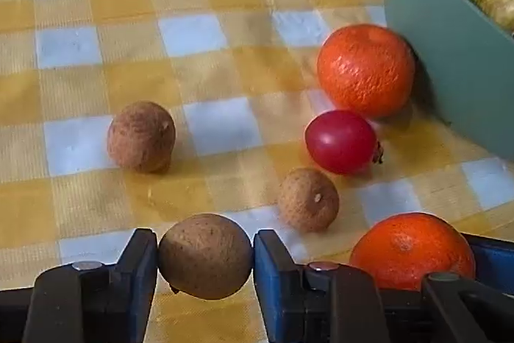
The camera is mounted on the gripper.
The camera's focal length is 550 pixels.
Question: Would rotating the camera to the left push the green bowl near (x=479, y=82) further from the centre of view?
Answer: yes

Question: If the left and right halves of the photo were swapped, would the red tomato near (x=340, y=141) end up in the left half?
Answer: yes

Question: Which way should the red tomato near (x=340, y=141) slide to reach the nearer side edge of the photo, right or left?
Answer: right

